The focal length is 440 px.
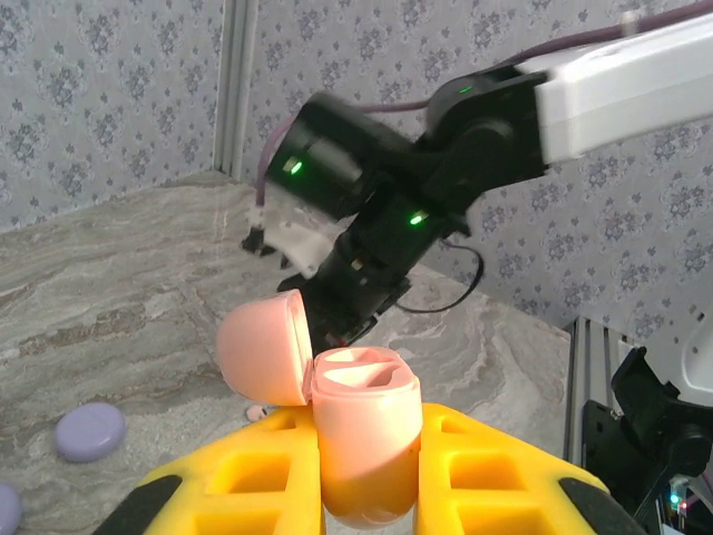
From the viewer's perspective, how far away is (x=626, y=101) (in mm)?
245

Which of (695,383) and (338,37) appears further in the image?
(338,37)

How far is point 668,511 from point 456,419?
52.0 cm

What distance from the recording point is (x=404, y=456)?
0.243 ft

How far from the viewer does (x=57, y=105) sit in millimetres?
567

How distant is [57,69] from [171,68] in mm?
185

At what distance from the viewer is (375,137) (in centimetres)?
26.9

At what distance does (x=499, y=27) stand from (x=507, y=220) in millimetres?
287

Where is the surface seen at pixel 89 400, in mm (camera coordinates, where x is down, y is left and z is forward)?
(118, 243, 386)

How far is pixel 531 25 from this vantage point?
1.979ft

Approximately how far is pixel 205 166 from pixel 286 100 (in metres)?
0.216

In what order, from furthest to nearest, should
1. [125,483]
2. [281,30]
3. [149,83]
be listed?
1. [281,30]
2. [149,83]
3. [125,483]

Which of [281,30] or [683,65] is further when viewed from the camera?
[281,30]

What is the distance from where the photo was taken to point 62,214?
630 millimetres

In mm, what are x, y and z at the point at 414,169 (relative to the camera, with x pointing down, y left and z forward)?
(-59, -32, 264)

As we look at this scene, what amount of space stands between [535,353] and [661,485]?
0.747ft

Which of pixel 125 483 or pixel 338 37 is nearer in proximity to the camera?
pixel 125 483

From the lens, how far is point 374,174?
0.282 m

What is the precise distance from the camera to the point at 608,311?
2.313 ft

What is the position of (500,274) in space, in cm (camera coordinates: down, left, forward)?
(1.1, -24.2, 76.1)

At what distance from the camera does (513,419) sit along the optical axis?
19.45 inches

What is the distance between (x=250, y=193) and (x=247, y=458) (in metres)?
0.782

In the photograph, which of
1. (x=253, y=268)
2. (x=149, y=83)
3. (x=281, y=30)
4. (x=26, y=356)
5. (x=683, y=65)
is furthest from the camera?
(x=281, y=30)
